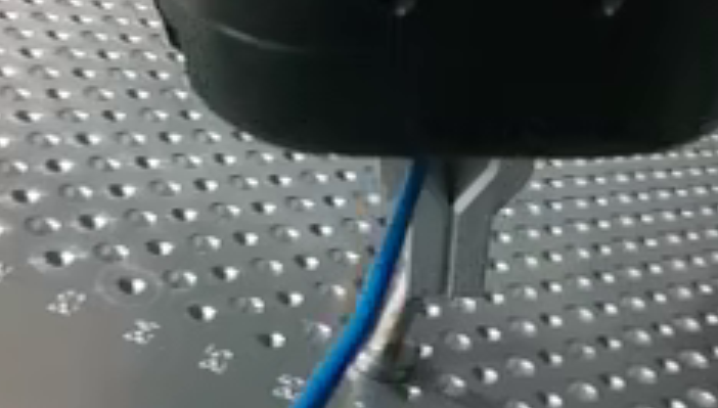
Input: the depth at the small metal stud near column 394, row 354?
(a) 10 inches
(b) 5 inches
(c) 21 inches
(d) 2 inches
Output: a
Input: Need to know how much deeper the point at column 523, row 292 is than the point at column 553, row 400. Round it.
Output: 2 inches
Input: How far away does the point at column 590, row 231 sit from the point where this was shot?
(a) 14 inches
(b) 2 inches
(c) 4 inches
(d) 7 inches
Output: a
Input: Camera-to-point at column 96, row 219 range?
(a) 11 inches
(b) 6 inches
Output: a
Input: I need to know if the point at column 127, row 151 is closer than 28 inches to the camera.
(a) Yes
(b) No
Output: a
Input: Tell me: the point at column 148, row 335 or the point at column 590, row 363, which is nearer the camera?
(a) the point at column 148, row 335
(b) the point at column 590, row 363
Output: a
Input: Please estimate how far the point at column 590, row 363 lies from the small metal stud near column 394, row 354.
(a) 3 inches
(b) 2 inches
(c) 4 inches
Output: a
